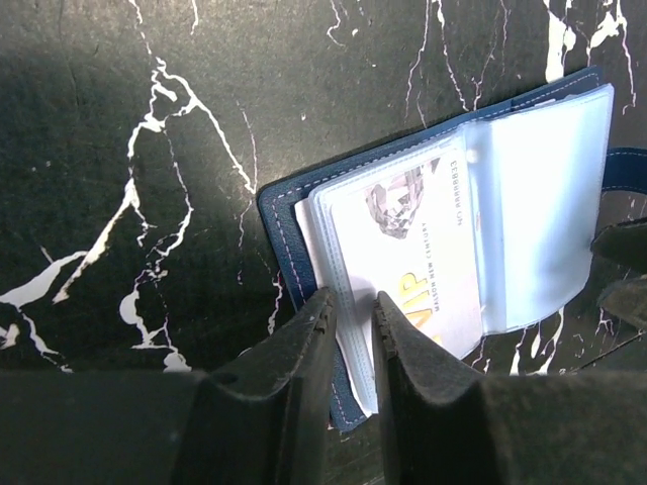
> how far is the spot at (448, 165) from the spot at (316, 222) in real life
I need it in mm.
51 mm
> Length of the straight line joining the spot at (572, 291) and the spot at (42, 186) in mm?
205 mm
> Could you estimate how far the spot at (269, 44) is from the camera in mm?
120 mm
